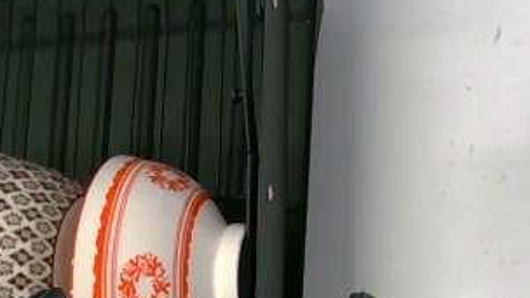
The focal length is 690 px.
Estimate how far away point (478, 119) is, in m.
0.379
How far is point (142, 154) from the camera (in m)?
0.410
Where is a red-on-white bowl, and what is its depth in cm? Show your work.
Location: (156, 251)
Endpoints: (72, 277), (236, 280)
Size in pixels = √((236 − 72)² + (280 − 277)²) = 164 px
Real size ≈ 6.8 cm
Distance from the camera = focal length × real size ÷ size in pixels = 690 × 6.8 ÷ 164 = 28.6 cm
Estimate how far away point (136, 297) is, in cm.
27.2
